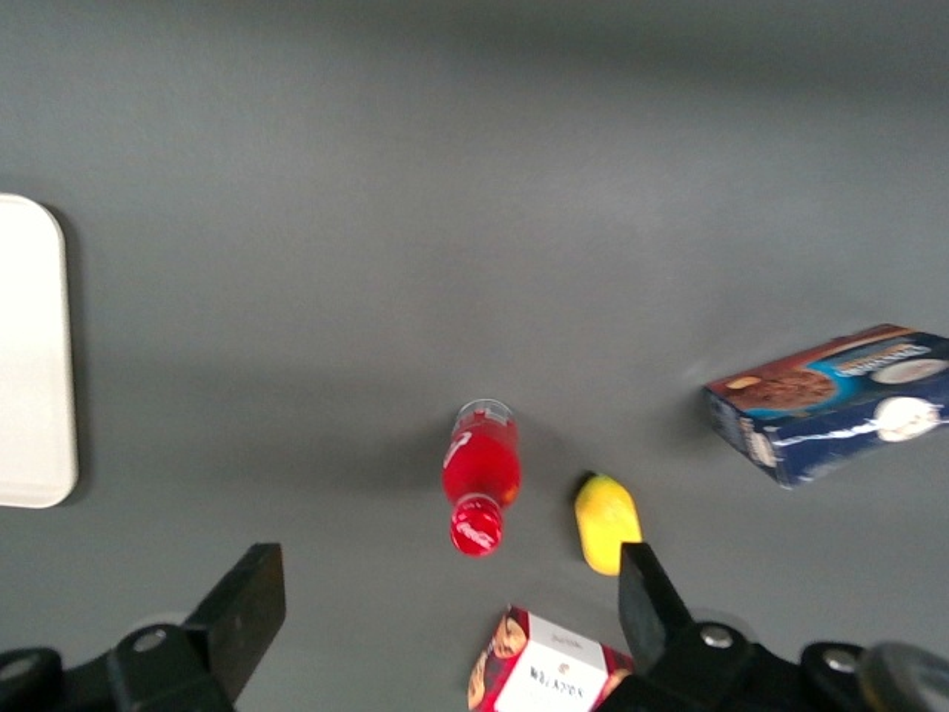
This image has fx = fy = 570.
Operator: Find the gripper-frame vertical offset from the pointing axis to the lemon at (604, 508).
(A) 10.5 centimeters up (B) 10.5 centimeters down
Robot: B
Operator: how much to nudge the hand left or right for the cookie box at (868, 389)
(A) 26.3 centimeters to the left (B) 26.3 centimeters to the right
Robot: B
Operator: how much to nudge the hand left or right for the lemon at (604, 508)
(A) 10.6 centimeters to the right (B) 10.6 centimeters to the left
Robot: A
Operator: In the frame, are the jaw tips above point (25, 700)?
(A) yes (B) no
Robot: A
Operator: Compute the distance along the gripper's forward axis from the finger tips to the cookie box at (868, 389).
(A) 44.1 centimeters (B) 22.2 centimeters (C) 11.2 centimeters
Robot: B
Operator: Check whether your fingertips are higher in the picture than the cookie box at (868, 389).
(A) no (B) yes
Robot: A
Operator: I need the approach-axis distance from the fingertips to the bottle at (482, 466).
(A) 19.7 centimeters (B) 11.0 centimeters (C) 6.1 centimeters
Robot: A
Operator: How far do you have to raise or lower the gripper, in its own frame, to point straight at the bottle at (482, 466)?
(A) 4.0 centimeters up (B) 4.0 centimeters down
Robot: B
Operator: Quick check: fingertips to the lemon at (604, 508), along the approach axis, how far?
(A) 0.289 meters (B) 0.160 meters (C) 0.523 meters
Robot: A
